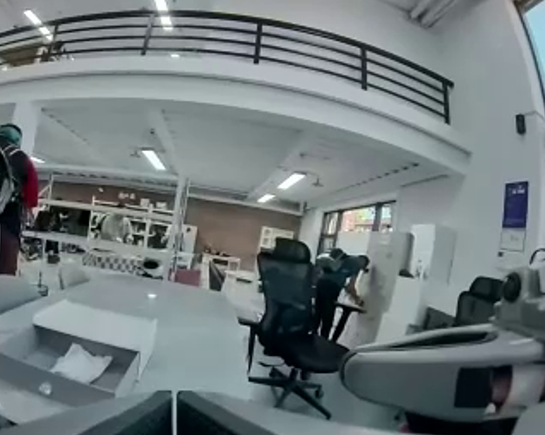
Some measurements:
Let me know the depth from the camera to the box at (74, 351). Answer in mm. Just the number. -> 335
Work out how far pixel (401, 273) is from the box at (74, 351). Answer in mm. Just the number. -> 3762
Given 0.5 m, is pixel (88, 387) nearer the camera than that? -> Yes
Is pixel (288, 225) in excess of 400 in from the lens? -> No
